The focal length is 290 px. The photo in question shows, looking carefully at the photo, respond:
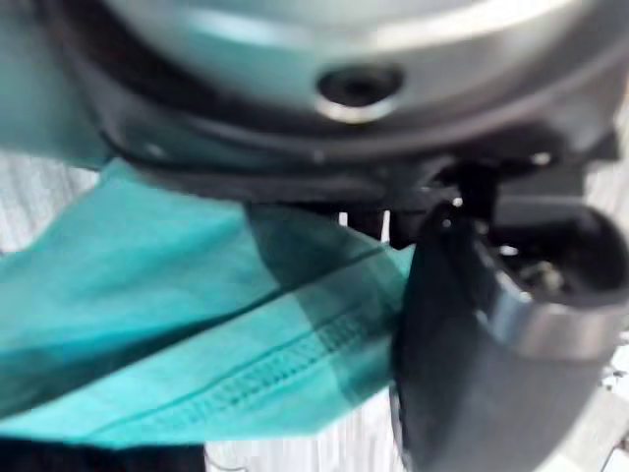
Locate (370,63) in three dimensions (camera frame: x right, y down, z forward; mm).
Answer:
(6, -27, 42)

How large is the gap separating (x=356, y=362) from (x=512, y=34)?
0.241 feet

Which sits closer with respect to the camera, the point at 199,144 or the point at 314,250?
the point at 199,144

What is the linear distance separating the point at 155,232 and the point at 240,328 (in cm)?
3.3

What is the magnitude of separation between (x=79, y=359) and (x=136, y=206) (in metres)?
0.040

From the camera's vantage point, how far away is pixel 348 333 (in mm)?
79

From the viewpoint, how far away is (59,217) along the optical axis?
0.257ft

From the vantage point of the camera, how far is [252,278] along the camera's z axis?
0.081 m

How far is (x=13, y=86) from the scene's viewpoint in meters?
0.060

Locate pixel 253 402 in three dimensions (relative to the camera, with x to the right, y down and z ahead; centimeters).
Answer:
(-1.9, 3.8, 7.3)

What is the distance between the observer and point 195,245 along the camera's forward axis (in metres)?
0.079

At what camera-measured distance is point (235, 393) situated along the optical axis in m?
0.072

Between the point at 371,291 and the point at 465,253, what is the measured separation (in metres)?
0.040

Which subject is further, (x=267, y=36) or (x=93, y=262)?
(x=93, y=262)

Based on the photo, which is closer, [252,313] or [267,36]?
[267,36]

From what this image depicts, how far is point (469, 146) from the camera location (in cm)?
4.9

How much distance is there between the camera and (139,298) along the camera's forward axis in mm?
75

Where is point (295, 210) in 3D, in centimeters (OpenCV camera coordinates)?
(-0.9, -1.2, 8.6)

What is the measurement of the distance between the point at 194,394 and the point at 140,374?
0.52 inches

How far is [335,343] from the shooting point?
0.256ft
